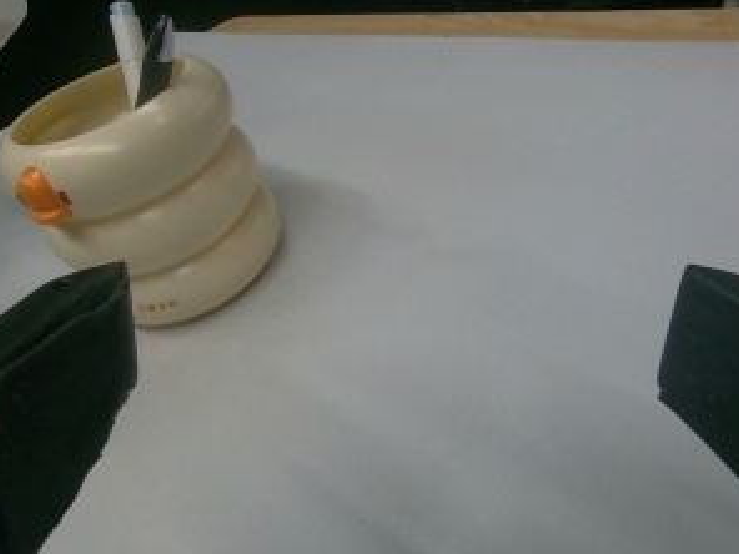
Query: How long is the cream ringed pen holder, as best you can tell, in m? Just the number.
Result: 0.128
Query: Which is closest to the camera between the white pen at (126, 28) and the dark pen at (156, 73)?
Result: dark pen
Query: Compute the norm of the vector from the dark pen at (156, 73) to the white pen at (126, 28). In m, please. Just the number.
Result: 0.055
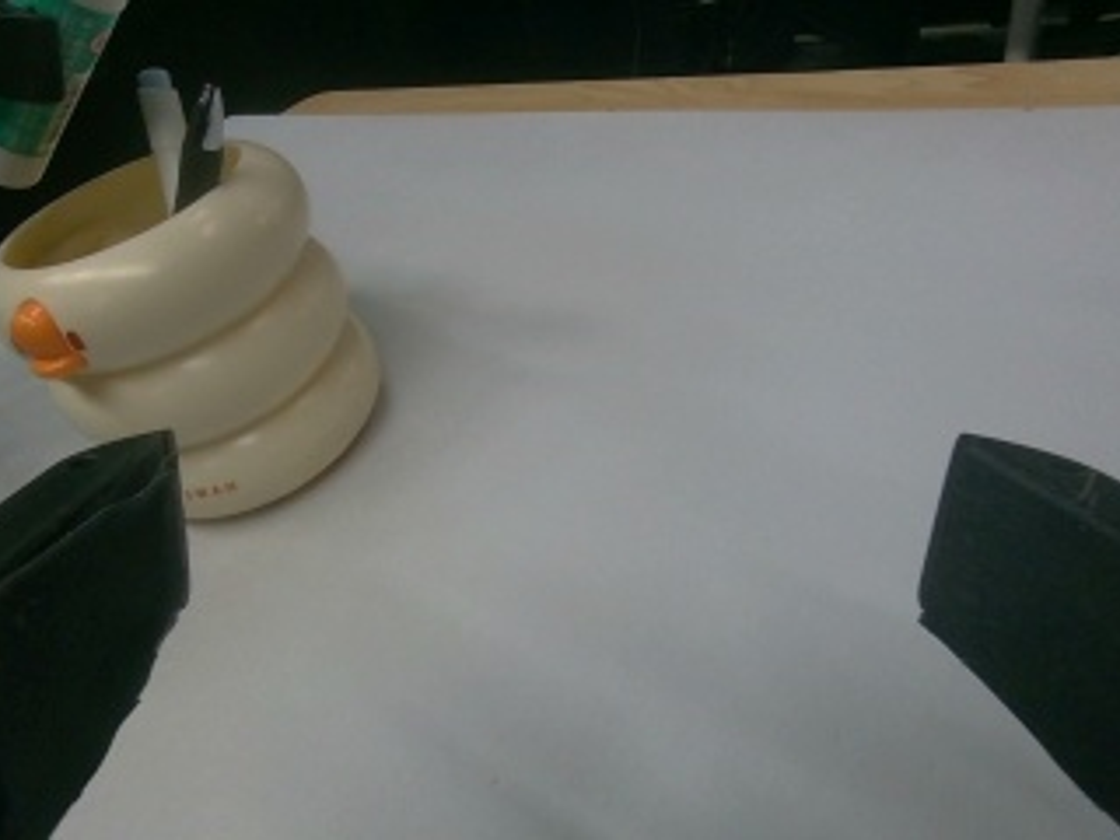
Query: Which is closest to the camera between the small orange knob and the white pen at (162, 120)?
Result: small orange knob
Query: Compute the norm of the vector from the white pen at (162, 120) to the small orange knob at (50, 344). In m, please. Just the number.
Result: 0.092
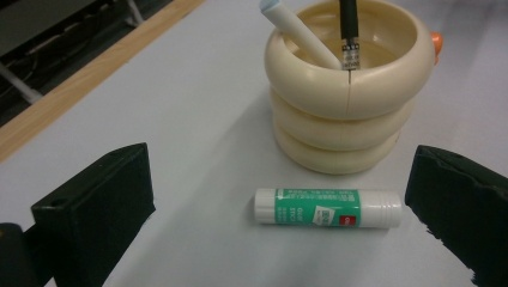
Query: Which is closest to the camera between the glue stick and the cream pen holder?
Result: cream pen holder
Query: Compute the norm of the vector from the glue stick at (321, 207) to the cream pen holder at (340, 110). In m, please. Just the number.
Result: 0.067
